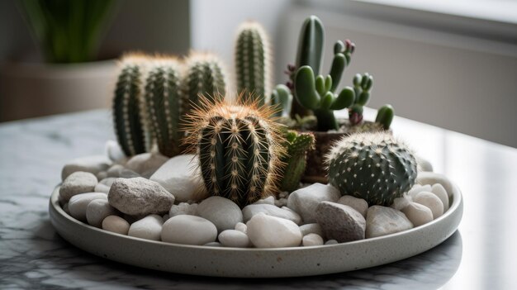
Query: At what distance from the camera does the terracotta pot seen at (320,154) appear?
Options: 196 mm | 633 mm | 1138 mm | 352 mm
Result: 1138 mm
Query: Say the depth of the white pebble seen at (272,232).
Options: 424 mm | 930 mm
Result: 930 mm
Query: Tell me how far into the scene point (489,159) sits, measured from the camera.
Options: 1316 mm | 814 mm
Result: 1316 mm
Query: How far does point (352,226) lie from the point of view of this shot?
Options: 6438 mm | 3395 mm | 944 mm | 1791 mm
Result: 944 mm
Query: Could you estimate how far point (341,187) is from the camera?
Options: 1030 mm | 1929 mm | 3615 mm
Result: 1030 mm
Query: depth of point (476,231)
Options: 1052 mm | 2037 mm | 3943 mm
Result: 1052 mm
